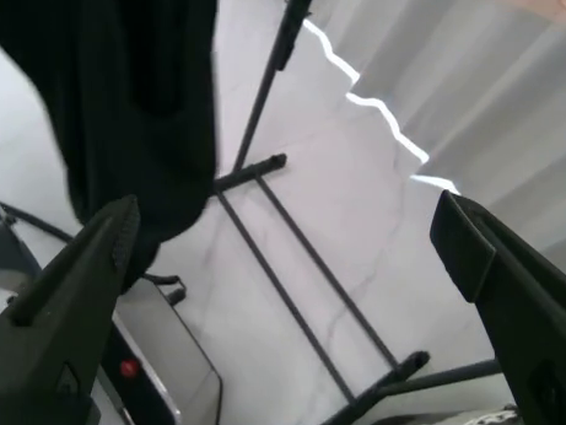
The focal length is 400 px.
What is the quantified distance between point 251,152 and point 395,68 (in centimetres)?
62.8

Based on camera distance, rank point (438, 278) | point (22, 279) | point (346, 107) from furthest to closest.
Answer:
point (346, 107)
point (438, 278)
point (22, 279)

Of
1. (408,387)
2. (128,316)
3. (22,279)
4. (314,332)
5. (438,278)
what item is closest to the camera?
(22,279)

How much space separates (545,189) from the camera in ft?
4.028

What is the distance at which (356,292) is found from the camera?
1.185 metres

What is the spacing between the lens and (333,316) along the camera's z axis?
3.695 ft

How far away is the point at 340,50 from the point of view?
1635mm

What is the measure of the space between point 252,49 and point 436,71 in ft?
2.230

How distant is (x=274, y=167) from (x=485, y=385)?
34.92 inches

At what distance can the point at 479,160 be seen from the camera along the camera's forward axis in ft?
4.455

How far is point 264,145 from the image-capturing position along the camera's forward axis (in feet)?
4.426

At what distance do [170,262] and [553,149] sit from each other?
1.115m

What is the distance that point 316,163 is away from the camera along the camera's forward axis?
137.7cm

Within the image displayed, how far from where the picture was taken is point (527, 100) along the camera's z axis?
117.2 centimetres

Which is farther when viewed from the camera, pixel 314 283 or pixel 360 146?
pixel 360 146

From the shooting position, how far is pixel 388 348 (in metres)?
1.129

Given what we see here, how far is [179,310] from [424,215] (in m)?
0.883

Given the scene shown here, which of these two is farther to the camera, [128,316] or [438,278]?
[438,278]

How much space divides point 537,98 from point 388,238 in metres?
0.569

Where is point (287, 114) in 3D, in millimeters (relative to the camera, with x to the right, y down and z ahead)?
(16, -352, 1448)

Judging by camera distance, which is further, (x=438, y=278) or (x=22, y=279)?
(x=438, y=278)

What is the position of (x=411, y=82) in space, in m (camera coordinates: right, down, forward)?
(0.460, -0.465, 1.461)

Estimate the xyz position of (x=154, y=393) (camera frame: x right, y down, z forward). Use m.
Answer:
(-0.224, 0.315, 0.676)
